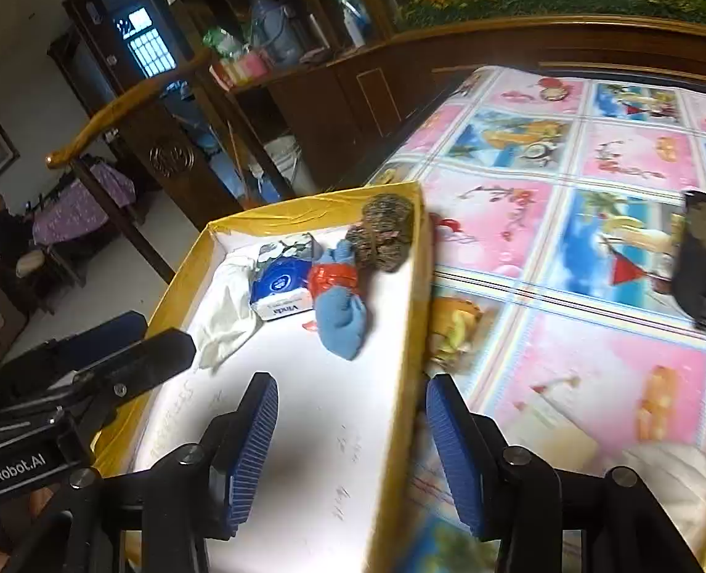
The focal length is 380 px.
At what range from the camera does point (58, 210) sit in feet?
8.378

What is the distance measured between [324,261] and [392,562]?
20.4 centimetres

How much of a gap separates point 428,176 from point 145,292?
2.322 metres

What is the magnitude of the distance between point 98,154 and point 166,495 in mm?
4949

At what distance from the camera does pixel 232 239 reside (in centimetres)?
39.5

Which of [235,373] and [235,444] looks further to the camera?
[235,373]

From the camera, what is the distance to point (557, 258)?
10.10 inches

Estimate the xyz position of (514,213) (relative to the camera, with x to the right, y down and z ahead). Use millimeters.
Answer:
(141, -64, 307)

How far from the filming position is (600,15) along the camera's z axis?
74.2 centimetres

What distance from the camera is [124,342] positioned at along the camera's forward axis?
192 millimetres

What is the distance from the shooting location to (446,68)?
3.946ft

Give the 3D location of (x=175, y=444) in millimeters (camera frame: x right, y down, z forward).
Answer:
(-140, 126, 258)

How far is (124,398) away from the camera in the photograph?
122 millimetres

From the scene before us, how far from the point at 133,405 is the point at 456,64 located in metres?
1.390

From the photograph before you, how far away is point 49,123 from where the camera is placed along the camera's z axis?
311.7 cm

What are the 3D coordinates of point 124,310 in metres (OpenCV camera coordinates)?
(-1.501, 0.161, 2.167)

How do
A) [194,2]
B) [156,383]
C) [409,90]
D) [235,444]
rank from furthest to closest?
[194,2] > [409,90] > [156,383] > [235,444]

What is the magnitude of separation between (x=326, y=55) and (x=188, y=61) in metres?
0.791

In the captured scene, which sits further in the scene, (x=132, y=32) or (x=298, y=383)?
(x=132, y=32)

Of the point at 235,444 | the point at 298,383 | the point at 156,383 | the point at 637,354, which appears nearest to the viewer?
the point at 235,444

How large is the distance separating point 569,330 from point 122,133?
2.860ft

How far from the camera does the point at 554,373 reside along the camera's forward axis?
20.2cm

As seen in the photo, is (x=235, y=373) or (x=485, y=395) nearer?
(x=485, y=395)
